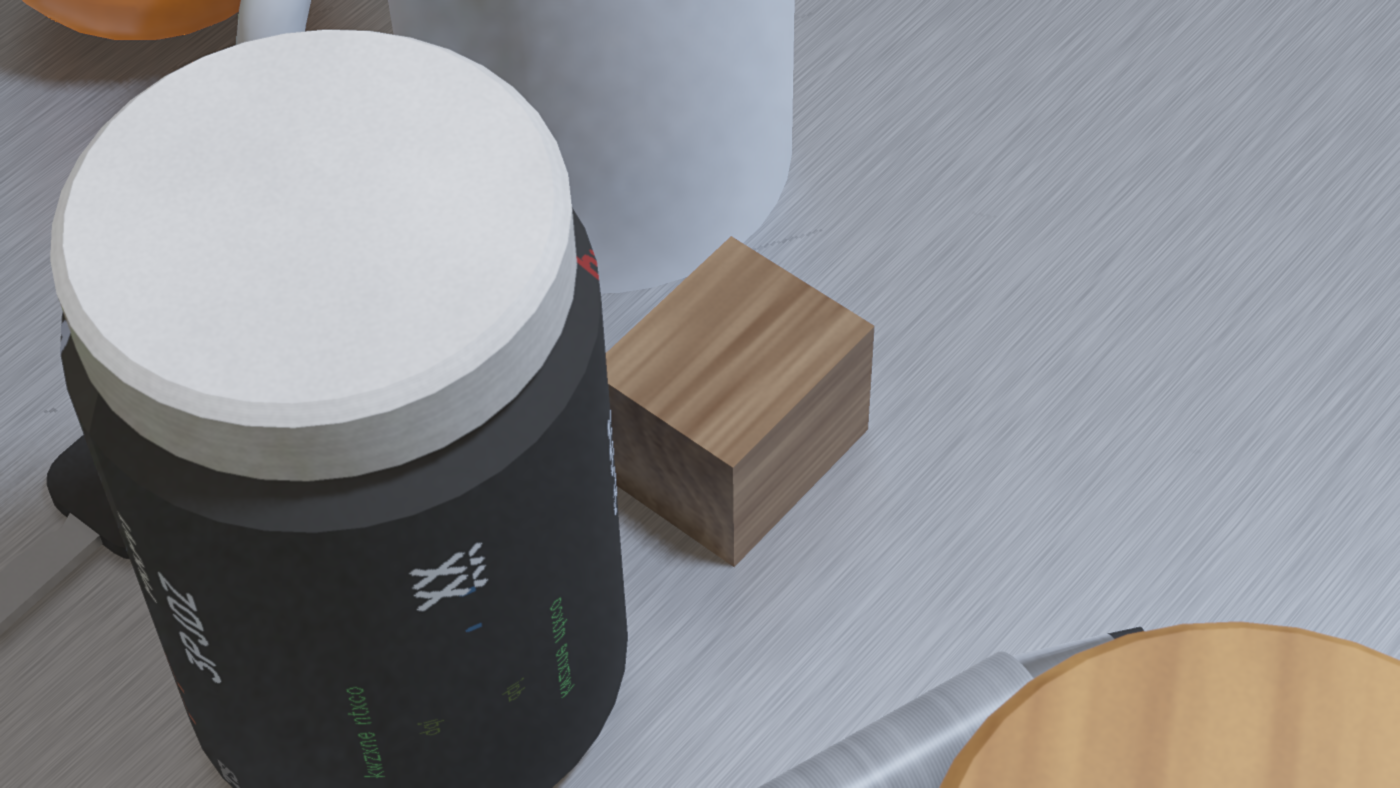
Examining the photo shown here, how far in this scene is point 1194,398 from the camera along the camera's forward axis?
0.427m

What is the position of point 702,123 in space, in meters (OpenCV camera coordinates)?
(0.000, -0.045, 0.416)

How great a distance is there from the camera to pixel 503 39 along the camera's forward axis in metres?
0.395

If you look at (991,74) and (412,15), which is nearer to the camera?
(412,15)

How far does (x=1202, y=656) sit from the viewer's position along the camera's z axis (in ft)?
0.818

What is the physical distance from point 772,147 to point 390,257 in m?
0.147

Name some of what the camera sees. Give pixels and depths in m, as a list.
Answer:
- block [736, 398]: 0.393 m

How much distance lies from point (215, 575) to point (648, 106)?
0.124 meters

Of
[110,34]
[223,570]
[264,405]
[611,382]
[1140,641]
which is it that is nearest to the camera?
[1140,641]

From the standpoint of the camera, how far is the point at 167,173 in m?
0.313

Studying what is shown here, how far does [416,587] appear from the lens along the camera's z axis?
319 millimetres

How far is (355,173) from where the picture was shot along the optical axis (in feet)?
1.025

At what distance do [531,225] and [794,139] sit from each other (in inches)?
6.44

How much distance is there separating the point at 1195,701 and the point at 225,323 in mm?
124

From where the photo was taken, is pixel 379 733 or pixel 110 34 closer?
pixel 379 733

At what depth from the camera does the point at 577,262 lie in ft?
1.069

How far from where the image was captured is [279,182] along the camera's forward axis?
1.023ft

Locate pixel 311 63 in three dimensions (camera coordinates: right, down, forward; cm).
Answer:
(-5.0, -4.3, 32.4)
